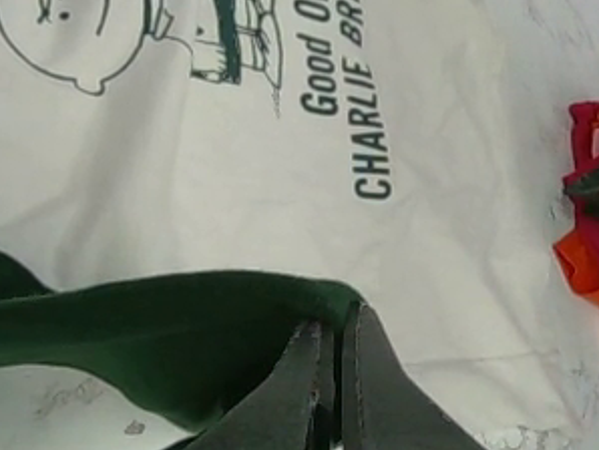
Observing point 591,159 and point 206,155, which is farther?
point 591,159

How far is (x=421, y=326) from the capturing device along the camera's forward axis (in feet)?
1.773

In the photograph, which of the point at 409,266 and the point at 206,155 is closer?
the point at 206,155

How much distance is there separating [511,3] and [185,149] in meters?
0.462

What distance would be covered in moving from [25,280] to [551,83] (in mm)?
589

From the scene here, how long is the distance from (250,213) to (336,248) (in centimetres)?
7.0

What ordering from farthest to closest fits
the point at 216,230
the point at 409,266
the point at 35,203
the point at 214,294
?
the point at 409,266, the point at 216,230, the point at 35,203, the point at 214,294

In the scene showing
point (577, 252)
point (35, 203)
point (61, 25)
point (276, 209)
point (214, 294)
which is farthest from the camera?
point (577, 252)

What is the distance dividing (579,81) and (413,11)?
276 millimetres

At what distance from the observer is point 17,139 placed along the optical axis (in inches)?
15.20

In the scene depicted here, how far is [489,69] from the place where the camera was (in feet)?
2.288

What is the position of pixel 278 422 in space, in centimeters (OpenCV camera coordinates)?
(-0.2, 2.3, 9.0)

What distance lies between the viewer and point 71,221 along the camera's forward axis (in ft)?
1.290

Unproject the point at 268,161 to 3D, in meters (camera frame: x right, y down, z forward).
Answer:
(-0.019, -0.039, 0.492)

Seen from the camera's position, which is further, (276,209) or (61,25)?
(276,209)

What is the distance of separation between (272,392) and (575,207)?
0.671m

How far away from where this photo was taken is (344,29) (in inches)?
22.66

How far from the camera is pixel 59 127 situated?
404 mm

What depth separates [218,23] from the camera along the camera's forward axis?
0.499 m

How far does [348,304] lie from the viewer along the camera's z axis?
0.461 feet

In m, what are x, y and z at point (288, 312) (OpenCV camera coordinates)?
(-0.002, 0.017, 0.149)

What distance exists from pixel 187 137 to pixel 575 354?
39.9 cm

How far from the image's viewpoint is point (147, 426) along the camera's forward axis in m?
0.388
